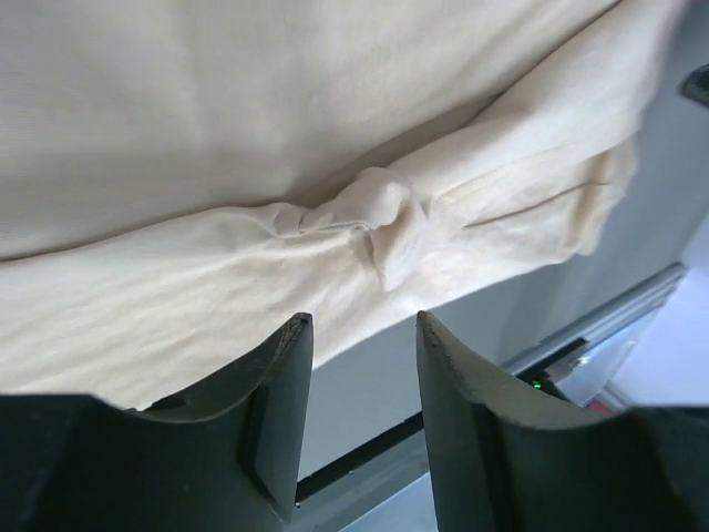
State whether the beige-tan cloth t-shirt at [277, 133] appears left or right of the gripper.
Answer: left
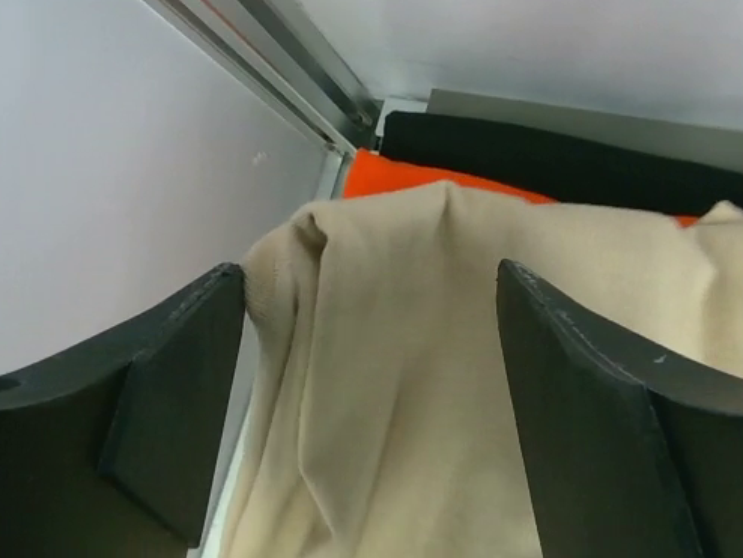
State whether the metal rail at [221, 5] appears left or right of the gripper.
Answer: left
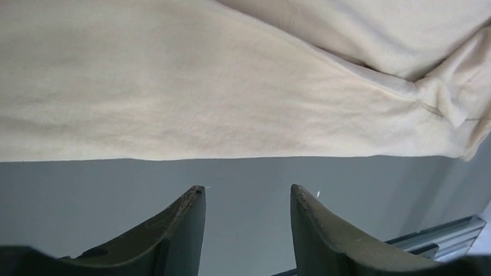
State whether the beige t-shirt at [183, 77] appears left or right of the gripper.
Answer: left
